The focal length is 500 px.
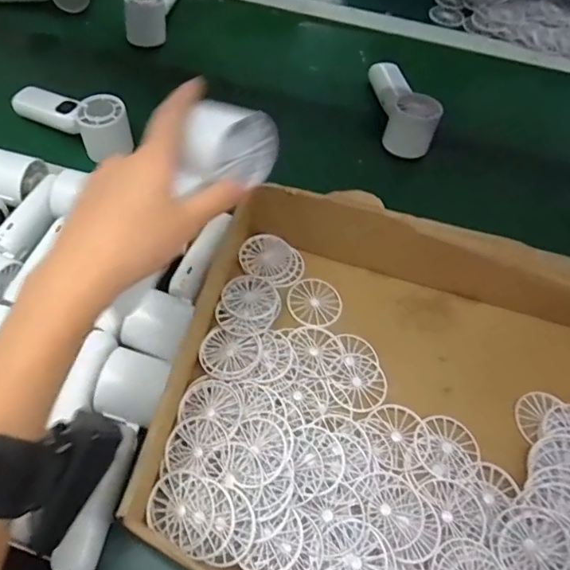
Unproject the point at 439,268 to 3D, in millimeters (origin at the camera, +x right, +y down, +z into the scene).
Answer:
(142, -16, 486)

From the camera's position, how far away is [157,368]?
0.395m

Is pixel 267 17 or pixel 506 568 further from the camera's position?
pixel 267 17

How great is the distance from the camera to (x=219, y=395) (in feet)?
1.342

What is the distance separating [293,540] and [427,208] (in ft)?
1.405

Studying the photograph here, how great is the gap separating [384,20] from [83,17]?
0.478 metres

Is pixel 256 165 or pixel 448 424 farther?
pixel 448 424

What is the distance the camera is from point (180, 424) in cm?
39.4

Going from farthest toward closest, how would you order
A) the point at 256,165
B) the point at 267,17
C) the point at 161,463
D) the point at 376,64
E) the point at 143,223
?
1. the point at 267,17
2. the point at 376,64
3. the point at 161,463
4. the point at 256,165
5. the point at 143,223

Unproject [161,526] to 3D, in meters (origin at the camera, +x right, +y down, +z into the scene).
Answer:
(-0.090, 0.173, 0.359)

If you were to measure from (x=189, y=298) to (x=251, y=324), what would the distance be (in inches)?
2.33

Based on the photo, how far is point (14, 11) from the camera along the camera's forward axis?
73.0 cm

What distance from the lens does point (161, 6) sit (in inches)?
25.63

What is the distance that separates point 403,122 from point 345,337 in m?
0.274

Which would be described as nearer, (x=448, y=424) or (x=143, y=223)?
(x=143, y=223)

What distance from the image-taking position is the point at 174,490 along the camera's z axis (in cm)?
36.4

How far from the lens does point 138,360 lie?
0.392m

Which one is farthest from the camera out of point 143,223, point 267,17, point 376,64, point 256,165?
point 267,17

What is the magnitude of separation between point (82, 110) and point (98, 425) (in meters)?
0.374

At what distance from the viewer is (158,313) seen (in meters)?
0.419

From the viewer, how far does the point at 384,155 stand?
2.009 feet

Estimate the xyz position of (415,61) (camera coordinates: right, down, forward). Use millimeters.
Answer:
(181, -315, 716)

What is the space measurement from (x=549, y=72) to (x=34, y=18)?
0.785m
